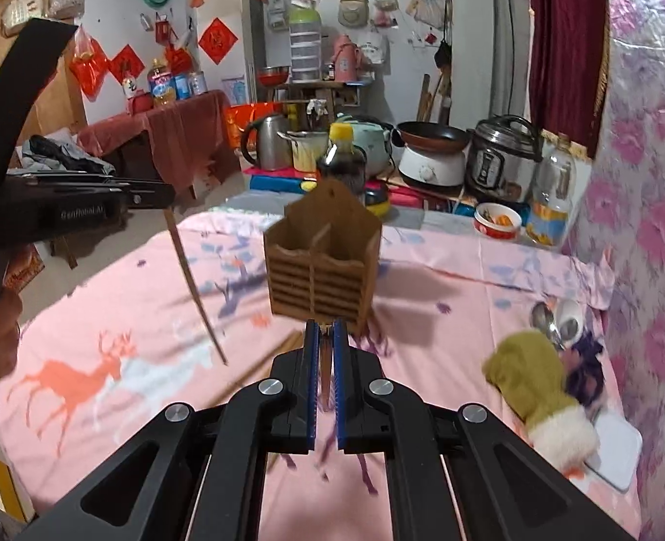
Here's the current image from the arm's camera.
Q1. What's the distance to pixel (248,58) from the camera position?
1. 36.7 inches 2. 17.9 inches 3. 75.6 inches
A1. 3

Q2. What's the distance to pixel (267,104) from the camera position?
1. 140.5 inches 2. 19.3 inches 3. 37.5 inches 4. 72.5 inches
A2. 4

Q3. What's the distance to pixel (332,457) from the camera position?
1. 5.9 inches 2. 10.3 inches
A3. 2

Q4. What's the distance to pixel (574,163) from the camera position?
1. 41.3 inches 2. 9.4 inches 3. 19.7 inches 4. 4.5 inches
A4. 3

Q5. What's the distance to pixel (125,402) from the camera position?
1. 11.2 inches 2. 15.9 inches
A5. 1

